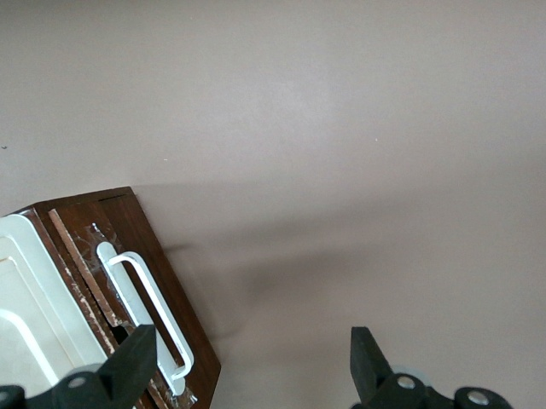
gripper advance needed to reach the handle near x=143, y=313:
0.216 metres
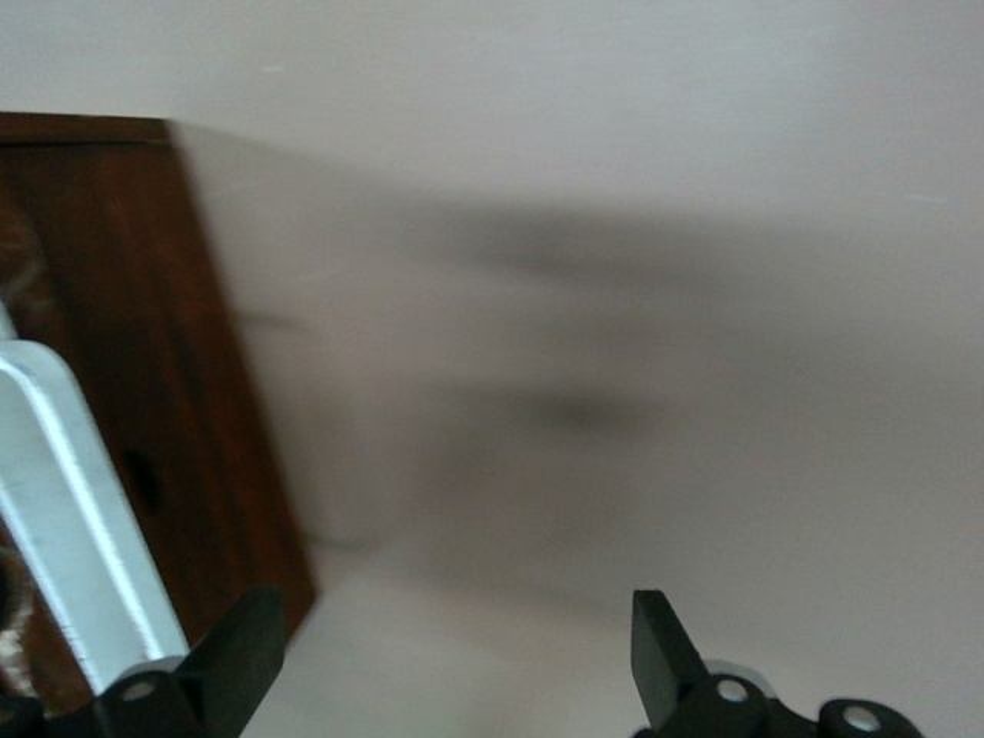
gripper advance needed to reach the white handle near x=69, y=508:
0.082 metres
